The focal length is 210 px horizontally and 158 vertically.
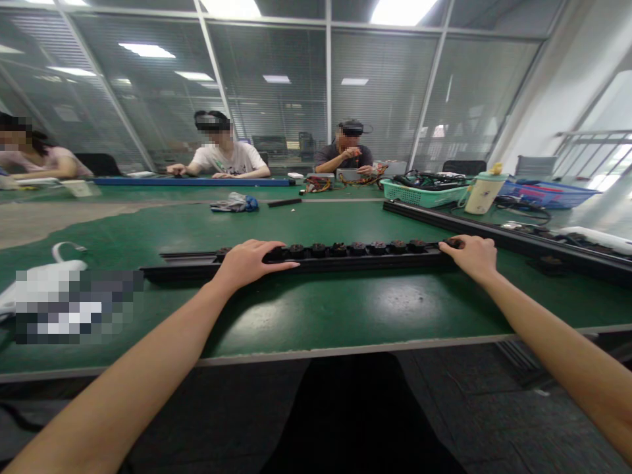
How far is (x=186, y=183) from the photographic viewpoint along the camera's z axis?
1.327m

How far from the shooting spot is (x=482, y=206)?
0.690 m

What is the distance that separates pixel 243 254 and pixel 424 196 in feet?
2.459

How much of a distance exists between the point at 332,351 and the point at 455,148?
21.115 ft

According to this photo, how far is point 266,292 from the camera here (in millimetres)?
366

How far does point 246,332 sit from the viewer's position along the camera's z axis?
290mm

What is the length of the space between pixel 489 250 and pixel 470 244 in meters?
0.036

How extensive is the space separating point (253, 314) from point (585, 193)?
4.471 feet

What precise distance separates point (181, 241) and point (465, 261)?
2.197ft

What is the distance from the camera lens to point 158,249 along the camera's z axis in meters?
0.542

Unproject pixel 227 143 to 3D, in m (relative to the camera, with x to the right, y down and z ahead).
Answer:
(-0.651, -0.926, 1.662)

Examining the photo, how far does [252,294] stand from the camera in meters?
0.365

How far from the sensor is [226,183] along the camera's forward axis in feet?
4.279

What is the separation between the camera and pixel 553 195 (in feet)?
2.446

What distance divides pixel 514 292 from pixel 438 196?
2.195 ft

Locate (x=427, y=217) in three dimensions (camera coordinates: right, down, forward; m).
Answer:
(0.378, -0.086, 0.663)

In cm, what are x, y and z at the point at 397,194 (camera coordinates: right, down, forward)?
(36.0, -24.8, 87.4)

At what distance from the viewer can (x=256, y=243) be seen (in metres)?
0.381
